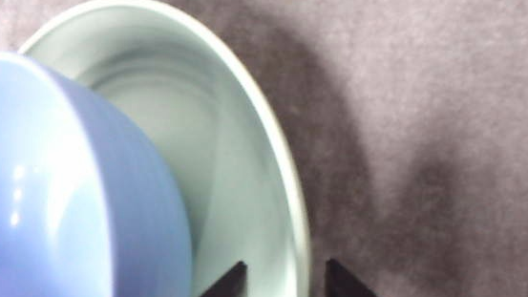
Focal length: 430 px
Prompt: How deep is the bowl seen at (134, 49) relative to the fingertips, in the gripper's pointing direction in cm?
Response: 7.1 centimeters.

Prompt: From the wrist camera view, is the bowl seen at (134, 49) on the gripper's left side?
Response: Yes.

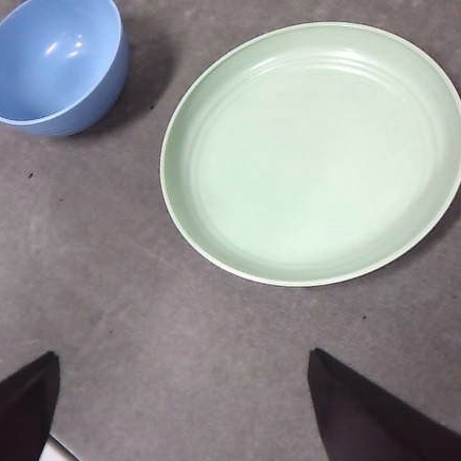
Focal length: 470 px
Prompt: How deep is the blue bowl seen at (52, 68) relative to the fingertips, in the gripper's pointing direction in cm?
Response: 37.4 centimeters.

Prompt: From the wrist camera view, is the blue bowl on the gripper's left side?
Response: Yes.

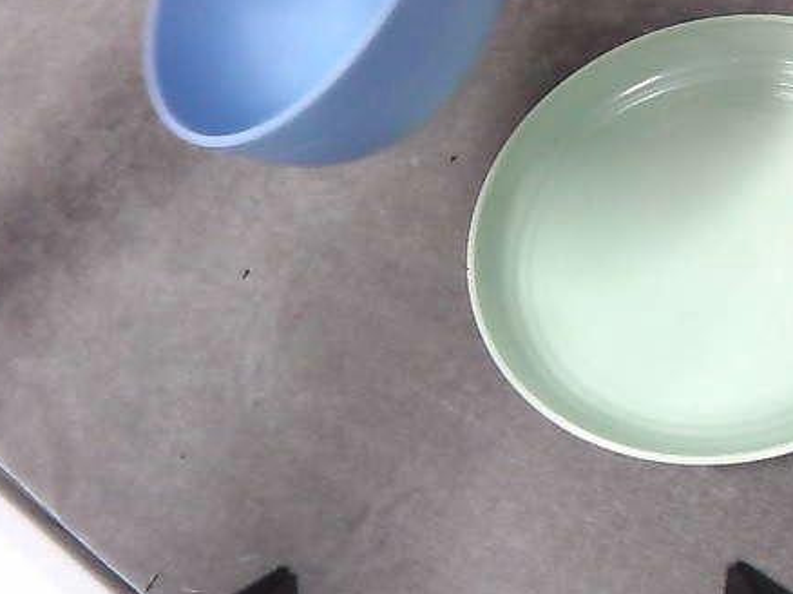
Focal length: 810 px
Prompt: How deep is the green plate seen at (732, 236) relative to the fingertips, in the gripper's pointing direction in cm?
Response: 24.2 centimeters.

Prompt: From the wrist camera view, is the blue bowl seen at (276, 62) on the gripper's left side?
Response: Yes.

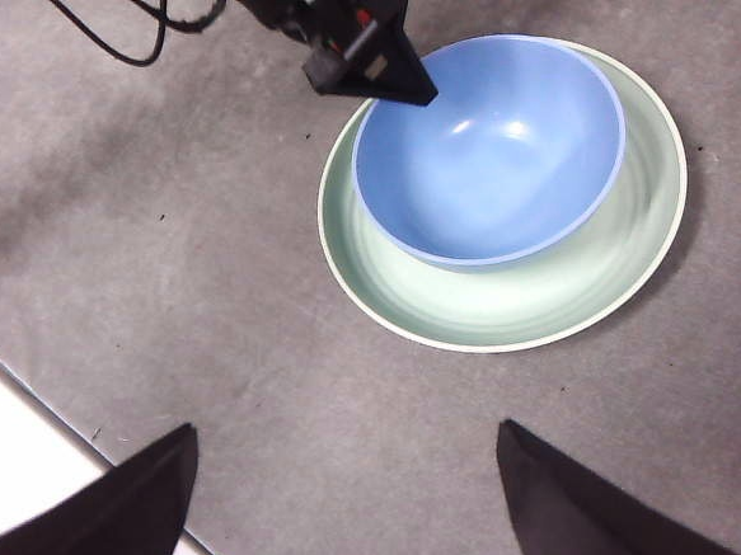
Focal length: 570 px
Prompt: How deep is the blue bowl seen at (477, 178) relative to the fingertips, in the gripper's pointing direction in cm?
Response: 25.8 centimeters.

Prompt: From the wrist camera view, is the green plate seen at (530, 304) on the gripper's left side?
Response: No.

